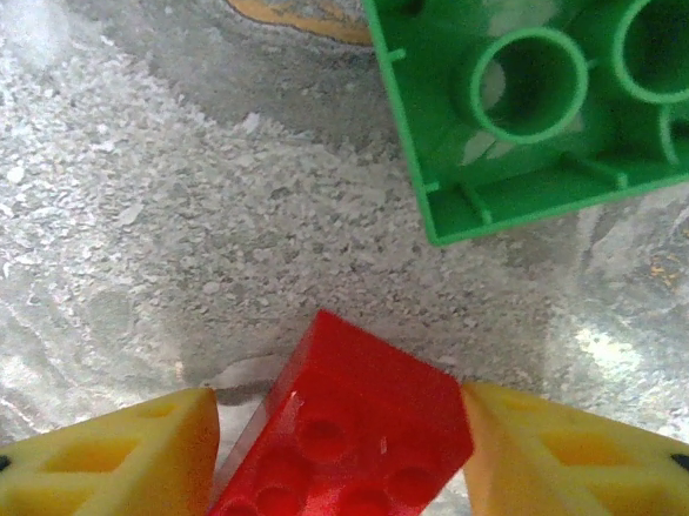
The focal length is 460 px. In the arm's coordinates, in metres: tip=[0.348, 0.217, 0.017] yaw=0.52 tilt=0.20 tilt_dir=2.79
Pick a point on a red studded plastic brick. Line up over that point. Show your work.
Red studded plastic brick: at (343, 434)
Spot straight below the gripper: (338, 408)
Error right in the image ≈ 0.003 m
Error up in the image ≈ 0.009 m (measured parallel to the ground, though from here the point appears below the landing spot)
Image right, in the arm's axes = (cos(yaw), sin(yaw)) = (cos(0.52), sin(0.52)) = (0.868, 0.497)
Image up, in the arm's axes = (-sin(yaw), cos(yaw)) = (-0.497, 0.868)
Move = error right * image right + error up * image up = 0.003 * (0.868, 0.497) + 0.009 * (-0.497, 0.868) = (-0.002, 0.009) m
Target = tip + move = (0.348, 0.217) + (-0.002, 0.009) = (0.346, 0.226) m
Length of the move = sqrt((-0.002)^2 + 0.009^2) = 0.009 m
Lined up already (within 0.02 m)? 0.009 < 0.02, so yes
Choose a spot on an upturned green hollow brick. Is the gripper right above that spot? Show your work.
Upturned green hollow brick: at (508, 203)
Spot straight below the gripper: (338, 408)
Error right in the image ≈ 0.025 m
Error up in the image ≈ 0.046 m
Image right, in the arm's axes = (cos(yaw), sin(yaw)) = (cos(0.52), sin(0.52)) = (0.868, 0.497)
Image up, in the arm's axes = (-sin(yaw), cos(yaw)) = (-0.497, 0.868)
Move = error right * image right + error up * image up = 0.025 * (0.868, 0.497) + 0.046 * (-0.497, 0.868) = (-0.001, 0.052) m
Target = tip + move = (0.348, 0.217) + (-0.001, 0.052) = (0.347, 0.269) m
Length of the move = sqrt((-0.001)^2 + 0.052^2) = 0.052 m
Lined up (within 0.02 m)? 0.052 >= 0.02, so no
